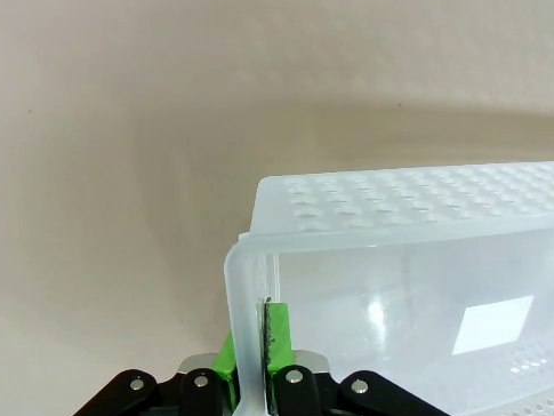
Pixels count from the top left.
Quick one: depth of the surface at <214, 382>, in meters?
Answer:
0.105 m or so.
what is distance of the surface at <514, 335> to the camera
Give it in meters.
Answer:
0.226 m from the camera.
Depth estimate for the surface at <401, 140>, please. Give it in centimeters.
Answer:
18.7 cm or so.
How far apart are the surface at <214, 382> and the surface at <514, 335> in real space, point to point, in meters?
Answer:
That's roughly 0.210 m.
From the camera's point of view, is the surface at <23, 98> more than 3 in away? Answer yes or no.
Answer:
Yes
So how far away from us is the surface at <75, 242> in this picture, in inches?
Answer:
It's 8.4 in away.
